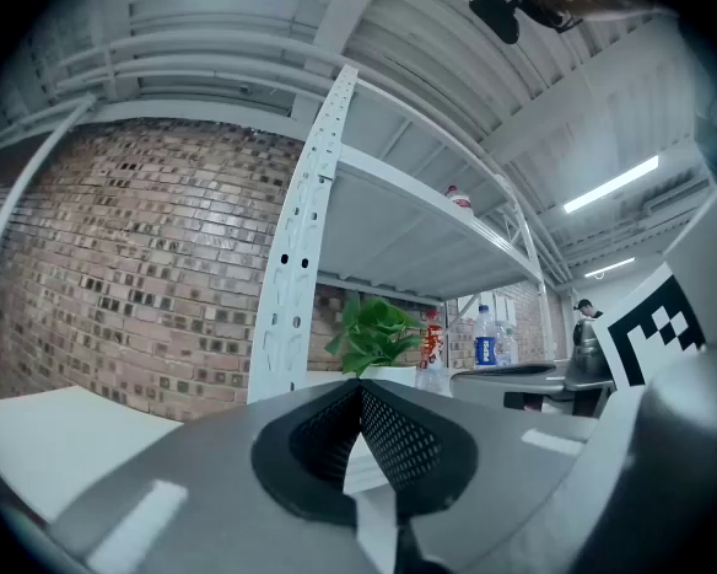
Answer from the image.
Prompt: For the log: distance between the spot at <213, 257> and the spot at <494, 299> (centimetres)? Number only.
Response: 215.3

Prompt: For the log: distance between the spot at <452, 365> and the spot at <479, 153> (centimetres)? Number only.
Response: 186.2

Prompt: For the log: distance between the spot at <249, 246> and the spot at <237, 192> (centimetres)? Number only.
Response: 31.6

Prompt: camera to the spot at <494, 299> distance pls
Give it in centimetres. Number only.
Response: 156.6

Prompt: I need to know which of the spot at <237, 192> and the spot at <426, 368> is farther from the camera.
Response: spot at <237, 192>

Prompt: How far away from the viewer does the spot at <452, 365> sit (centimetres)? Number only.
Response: 107.4

